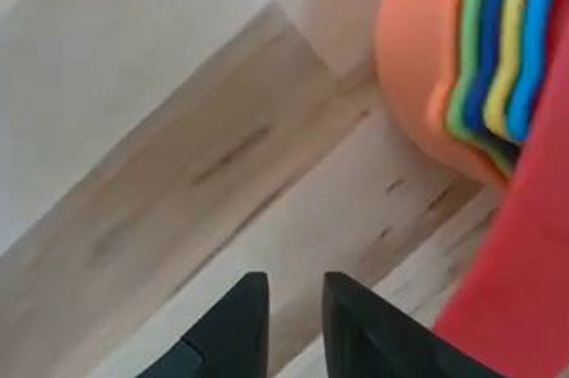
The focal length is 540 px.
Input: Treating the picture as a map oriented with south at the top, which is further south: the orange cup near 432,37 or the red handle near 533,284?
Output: the orange cup
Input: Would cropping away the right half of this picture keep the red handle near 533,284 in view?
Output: no
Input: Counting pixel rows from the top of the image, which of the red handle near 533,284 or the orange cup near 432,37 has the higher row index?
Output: the red handle
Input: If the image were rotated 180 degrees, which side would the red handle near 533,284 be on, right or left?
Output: left
